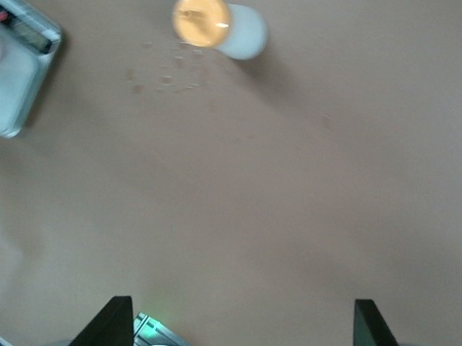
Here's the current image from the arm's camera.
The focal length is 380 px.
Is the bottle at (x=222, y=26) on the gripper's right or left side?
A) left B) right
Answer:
A)
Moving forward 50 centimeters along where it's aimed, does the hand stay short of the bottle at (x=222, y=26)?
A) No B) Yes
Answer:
A)
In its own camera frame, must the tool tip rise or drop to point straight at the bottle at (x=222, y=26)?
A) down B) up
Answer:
B)
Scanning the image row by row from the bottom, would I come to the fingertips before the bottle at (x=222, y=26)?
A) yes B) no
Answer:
A)
